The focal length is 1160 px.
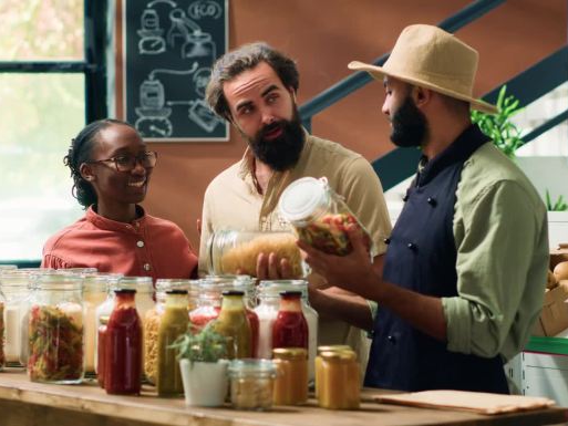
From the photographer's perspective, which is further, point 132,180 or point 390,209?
point 390,209

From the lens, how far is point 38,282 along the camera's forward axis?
241 centimetres

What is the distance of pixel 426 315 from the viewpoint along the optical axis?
2.43 meters

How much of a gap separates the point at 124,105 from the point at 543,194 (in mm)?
2170

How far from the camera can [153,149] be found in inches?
235

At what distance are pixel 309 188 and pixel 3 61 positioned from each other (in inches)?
157

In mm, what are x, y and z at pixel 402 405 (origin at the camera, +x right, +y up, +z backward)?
(220, -357, -2162)

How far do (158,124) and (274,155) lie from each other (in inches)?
117

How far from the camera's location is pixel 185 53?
598 cm

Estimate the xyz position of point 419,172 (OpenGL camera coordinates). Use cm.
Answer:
(32, 10, -278)

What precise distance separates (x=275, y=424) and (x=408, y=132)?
1007mm

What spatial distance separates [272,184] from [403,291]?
783 millimetres

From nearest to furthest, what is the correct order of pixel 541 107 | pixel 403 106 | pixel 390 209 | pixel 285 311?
1. pixel 285 311
2. pixel 403 106
3. pixel 390 209
4. pixel 541 107

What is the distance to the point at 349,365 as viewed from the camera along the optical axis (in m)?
2.12

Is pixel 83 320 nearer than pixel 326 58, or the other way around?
pixel 83 320

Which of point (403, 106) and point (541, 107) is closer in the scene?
point (403, 106)

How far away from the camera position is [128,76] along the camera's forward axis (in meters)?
5.95

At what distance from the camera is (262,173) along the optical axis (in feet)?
10.4

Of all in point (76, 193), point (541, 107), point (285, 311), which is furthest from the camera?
point (541, 107)

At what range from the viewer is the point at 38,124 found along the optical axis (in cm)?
611

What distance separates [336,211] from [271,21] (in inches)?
152

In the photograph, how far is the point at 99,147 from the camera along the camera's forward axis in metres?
3.16

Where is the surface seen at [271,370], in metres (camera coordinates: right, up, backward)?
(-0.02, -0.28, -2.07)
